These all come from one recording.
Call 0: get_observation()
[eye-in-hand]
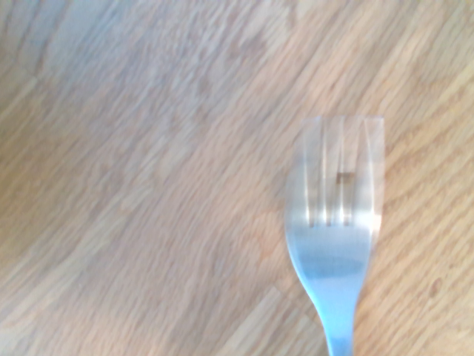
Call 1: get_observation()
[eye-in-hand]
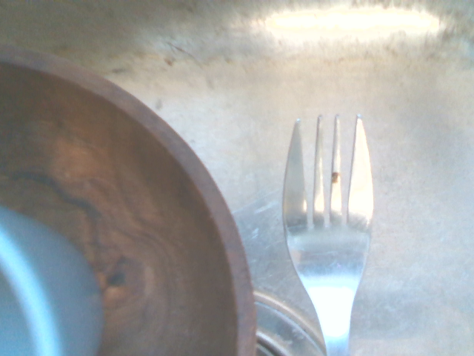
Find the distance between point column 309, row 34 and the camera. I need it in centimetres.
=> 22.9 cm, roughly.
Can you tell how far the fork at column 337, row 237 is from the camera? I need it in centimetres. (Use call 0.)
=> That's 14.3 cm.
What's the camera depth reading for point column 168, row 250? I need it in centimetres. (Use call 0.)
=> I'd say 14.7 cm.
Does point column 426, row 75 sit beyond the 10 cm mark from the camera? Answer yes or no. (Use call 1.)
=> yes
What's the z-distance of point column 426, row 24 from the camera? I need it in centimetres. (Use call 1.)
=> Somewhere near 23.2 cm.
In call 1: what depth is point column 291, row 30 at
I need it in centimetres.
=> Roughly 22.9 cm from the viewpoint.
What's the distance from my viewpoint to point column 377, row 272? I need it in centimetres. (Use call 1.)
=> Its depth is about 21.5 cm.
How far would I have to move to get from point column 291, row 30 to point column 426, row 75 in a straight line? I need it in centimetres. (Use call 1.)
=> That's roughly 7.2 cm.
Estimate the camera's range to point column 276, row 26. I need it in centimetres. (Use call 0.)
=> I'd say 15.0 cm.
